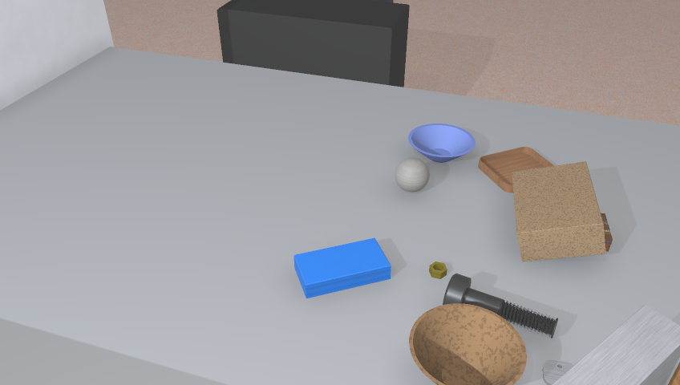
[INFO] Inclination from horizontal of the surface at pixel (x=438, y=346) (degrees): 55
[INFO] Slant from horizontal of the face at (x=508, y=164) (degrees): 0
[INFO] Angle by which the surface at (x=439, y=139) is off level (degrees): 41
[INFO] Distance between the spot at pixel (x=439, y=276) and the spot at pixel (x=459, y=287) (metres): 0.059
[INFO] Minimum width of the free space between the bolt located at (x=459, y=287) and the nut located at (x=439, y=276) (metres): 0.024
